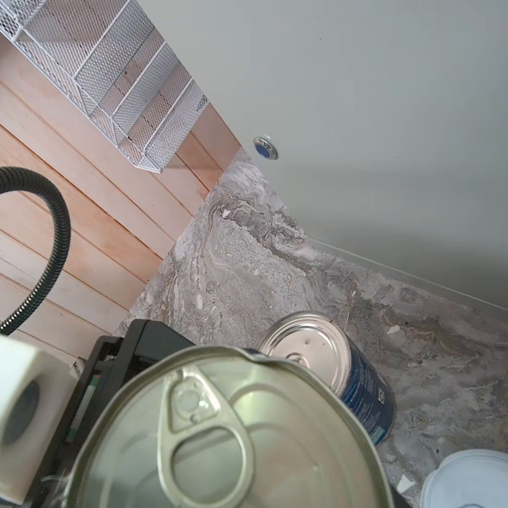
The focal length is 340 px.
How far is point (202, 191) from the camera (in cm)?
77.9
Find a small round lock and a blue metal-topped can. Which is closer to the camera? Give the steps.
Small round lock: pixel (266, 148), depth ≈ 31.3 cm
Blue metal-topped can: pixel (360, 385), depth ≈ 24.5 cm
Compare the depths: 24.5 < 31.3
Answer: blue metal-topped can
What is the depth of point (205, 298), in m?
0.558
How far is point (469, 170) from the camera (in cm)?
18.2
